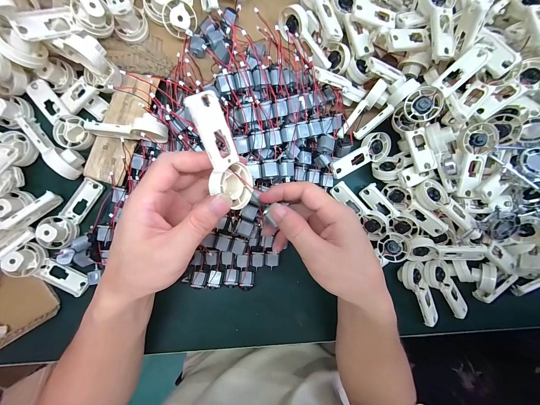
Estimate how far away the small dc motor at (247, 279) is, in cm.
30.5
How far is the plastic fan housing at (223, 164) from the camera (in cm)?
19.1
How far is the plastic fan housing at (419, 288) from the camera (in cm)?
32.1
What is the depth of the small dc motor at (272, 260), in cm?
31.8
